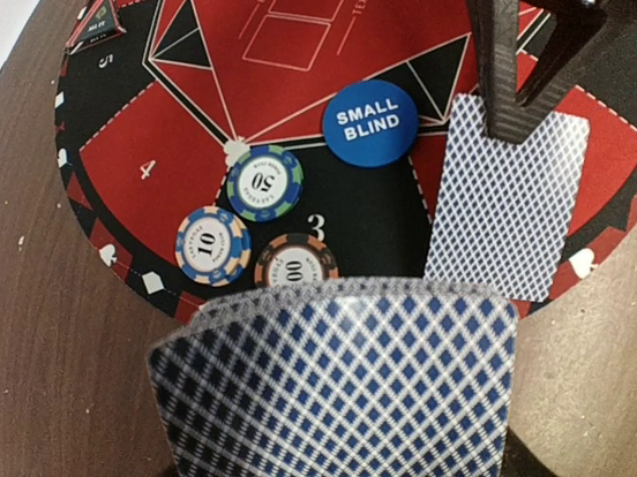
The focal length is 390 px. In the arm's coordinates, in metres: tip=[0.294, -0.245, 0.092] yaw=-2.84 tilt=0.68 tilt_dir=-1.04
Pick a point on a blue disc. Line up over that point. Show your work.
Blue disc: at (371, 120)
Spot straight below the gripper: (358, 413)
Error right in the image ~ -0.007 m (as if seen from straight overhead; perspective puts the point's pixel right of the landing spot)
Error up in the image ~ 0.119 m
Image right, in the arm's axes = (cos(yaw), sin(yaw)) = (cos(-2.84), sin(-2.84)) = (-0.955, -0.297)
Image up, in the arm's axes = (-sin(yaw), cos(yaw)) = (0.297, -0.955)
Move = error right * image right + error up * image up = -0.007 * (-0.955, -0.297) + 0.119 * (0.297, -0.955) = (0.042, -0.112) m
Goal = tip + move = (0.294, -0.245) + (0.042, -0.112) = (0.336, -0.357) m
Distance to move = sqrt(0.042**2 + (-0.112)**2) = 0.120 m
Lined up already (within 0.02 m)? 0.120 >= 0.02, so no
